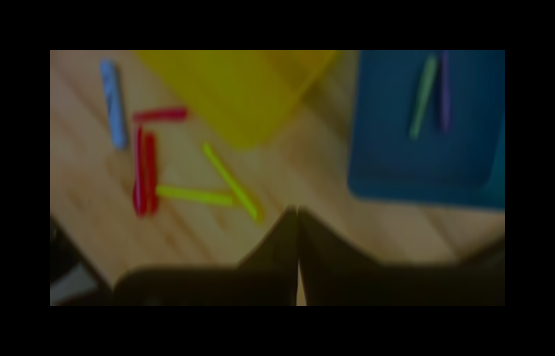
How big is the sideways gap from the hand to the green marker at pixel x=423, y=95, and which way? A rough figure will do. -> right 16 cm
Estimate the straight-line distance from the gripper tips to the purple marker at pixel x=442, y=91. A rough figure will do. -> approximately 27 cm
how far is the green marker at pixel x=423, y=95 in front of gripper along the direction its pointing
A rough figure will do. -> approximately 18 cm
